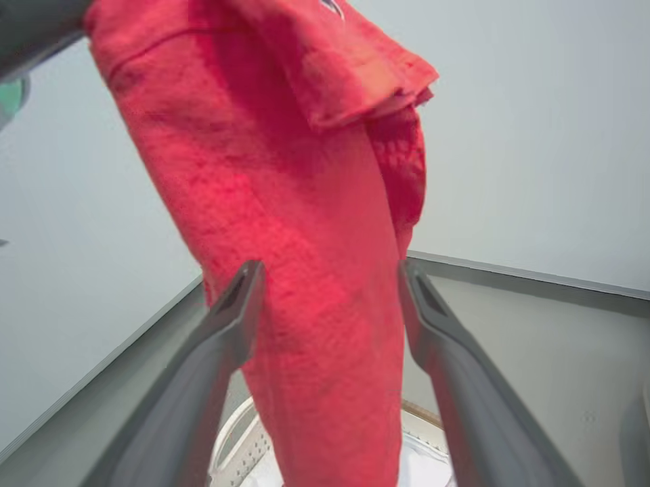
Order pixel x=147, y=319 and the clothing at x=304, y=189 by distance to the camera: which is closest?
The clothing at x=304, y=189 is nearer.

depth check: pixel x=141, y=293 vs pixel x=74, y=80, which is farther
My answer is pixel x=141, y=293.

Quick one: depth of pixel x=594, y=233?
Pixel x=594, y=233 sits about 0.593 meters away.

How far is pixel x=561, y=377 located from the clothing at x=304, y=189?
Close to 0.660 meters.

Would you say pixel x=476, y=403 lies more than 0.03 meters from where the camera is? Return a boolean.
true

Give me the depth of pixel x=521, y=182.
That's 0.602 meters.

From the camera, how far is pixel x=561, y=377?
Somewhere near 0.570 meters.

